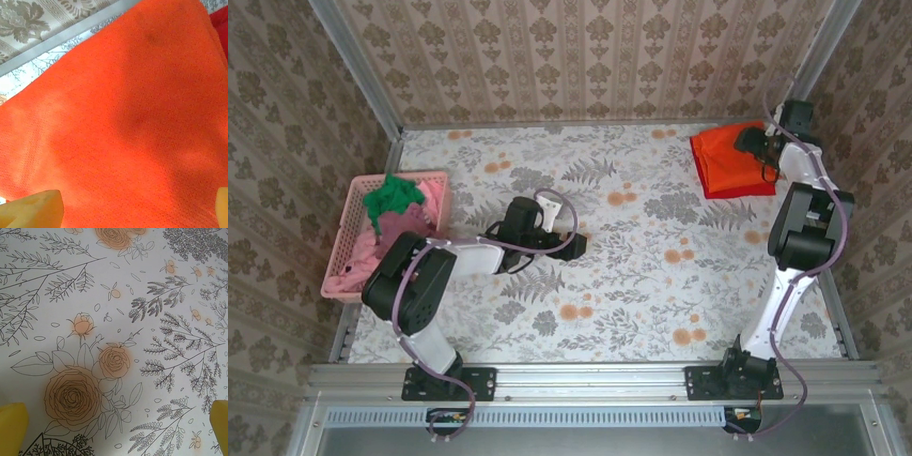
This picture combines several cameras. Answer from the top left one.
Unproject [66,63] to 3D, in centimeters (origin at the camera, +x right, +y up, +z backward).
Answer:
(-3.2, 3.4, -15.4)

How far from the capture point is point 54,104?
0.152 m

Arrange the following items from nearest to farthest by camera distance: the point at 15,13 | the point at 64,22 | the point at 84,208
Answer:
the point at 84,208, the point at 15,13, the point at 64,22

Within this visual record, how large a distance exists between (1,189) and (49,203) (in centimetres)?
8.6

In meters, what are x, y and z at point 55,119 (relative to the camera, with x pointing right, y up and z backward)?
(-0.039, -0.004, -0.151)

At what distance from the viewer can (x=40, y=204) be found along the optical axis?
0.079 metres

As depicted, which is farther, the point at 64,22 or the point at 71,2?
the point at 64,22

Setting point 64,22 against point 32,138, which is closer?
point 32,138

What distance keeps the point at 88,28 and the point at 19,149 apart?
0.179m

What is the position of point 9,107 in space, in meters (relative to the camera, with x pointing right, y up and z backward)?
(-0.071, 0.004, -0.159)

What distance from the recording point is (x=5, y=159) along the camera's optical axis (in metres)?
0.153

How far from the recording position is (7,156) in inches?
6.04

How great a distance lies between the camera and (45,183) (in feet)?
0.481

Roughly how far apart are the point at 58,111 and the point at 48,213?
0.079m

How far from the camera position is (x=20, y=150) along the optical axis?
15.3 centimetres

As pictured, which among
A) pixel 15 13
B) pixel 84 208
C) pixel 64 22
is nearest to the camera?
pixel 84 208

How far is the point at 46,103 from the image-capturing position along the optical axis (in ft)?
0.504

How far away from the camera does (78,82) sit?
0.150 meters

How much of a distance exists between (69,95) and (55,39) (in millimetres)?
165

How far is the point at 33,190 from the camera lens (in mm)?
149

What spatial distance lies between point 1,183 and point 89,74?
0.304ft

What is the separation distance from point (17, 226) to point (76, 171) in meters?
0.074
